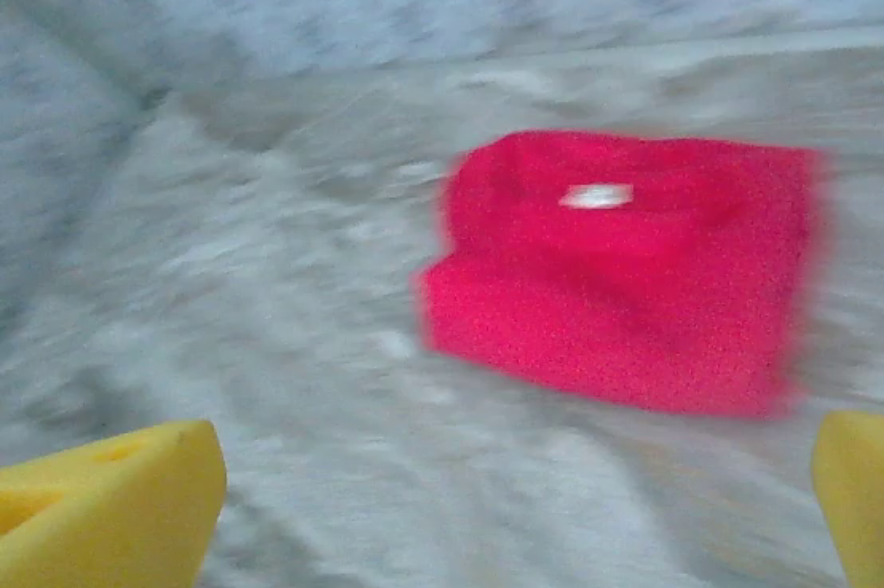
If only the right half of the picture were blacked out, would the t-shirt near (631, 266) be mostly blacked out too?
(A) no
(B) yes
(B)
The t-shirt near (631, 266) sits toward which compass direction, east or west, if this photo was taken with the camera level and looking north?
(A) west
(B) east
(B)
